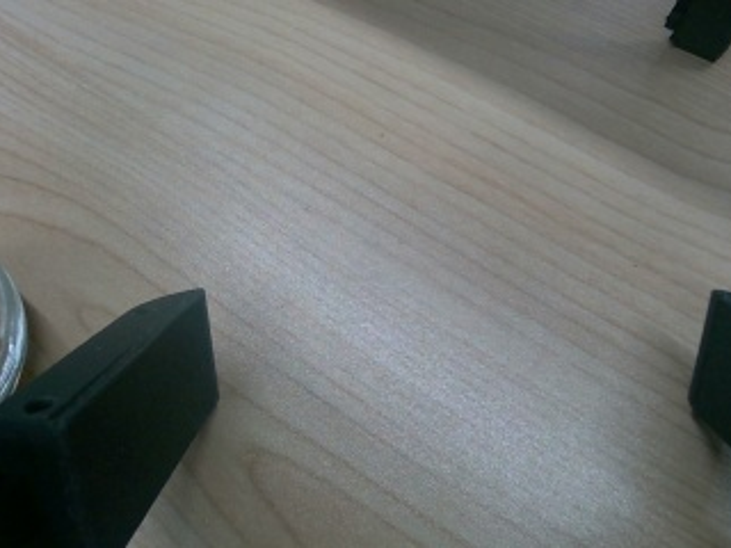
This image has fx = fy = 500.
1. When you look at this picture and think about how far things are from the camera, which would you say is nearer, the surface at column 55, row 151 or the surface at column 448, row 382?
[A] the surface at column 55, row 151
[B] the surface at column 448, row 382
[B] the surface at column 448, row 382
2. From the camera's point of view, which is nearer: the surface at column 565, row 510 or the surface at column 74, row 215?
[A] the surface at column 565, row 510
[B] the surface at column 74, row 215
[A] the surface at column 565, row 510
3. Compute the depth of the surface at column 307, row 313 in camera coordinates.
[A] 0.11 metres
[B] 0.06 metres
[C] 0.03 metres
[A] 0.11 metres
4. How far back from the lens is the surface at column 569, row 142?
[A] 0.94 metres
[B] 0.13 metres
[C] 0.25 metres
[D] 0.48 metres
[B] 0.13 metres
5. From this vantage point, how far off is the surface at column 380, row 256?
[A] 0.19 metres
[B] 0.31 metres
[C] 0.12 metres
[C] 0.12 metres
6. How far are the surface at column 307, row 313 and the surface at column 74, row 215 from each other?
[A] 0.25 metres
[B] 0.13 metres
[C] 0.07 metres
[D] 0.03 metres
[C] 0.07 metres
